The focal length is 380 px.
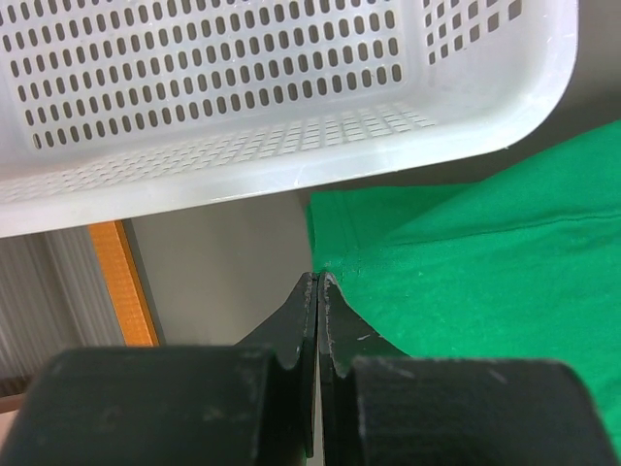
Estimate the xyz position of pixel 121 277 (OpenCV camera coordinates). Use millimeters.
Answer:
(-134, 30, 261)

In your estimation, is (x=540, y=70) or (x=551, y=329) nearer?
(x=540, y=70)

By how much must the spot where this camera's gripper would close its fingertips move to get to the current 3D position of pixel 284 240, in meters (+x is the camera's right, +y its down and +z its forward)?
(-0.023, -0.014, 0.119)

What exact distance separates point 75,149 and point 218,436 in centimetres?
28.7

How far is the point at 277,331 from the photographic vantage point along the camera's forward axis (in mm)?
88

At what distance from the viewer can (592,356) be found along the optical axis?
0.269 m

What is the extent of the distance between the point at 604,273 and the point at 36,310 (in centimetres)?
41.1

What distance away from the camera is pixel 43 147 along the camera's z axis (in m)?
0.260

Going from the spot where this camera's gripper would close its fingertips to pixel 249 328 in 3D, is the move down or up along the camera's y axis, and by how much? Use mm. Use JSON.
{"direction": "down", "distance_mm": 52}

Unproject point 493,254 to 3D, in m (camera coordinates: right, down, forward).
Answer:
(0.121, 0.014, 0.257)

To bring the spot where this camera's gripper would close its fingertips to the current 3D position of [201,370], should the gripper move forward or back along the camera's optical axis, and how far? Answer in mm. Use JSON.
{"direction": "back", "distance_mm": 116}

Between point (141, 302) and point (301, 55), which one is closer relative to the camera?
point (301, 55)

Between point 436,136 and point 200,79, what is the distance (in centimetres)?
16.7

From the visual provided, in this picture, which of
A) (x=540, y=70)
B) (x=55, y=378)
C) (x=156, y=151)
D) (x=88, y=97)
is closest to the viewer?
(x=55, y=378)

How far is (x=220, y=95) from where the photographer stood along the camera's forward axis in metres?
0.247

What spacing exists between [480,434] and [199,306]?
275 millimetres

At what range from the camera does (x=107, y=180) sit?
0.598ft

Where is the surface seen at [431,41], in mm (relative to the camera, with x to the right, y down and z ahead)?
(67, -111, 217)

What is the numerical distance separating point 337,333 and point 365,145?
0.296ft

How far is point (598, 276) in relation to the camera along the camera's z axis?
257 mm

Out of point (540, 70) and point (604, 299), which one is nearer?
point (540, 70)

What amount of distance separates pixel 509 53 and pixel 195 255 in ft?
0.737

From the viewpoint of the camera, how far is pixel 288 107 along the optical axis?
9.68 inches

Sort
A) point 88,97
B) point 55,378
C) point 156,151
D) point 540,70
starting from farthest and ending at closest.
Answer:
point 88,97, point 156,151, point 540,70, point 55,378

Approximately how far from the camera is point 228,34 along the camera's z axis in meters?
0.239

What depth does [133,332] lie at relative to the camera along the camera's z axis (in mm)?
270

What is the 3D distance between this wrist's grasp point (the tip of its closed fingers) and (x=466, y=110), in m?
0.099
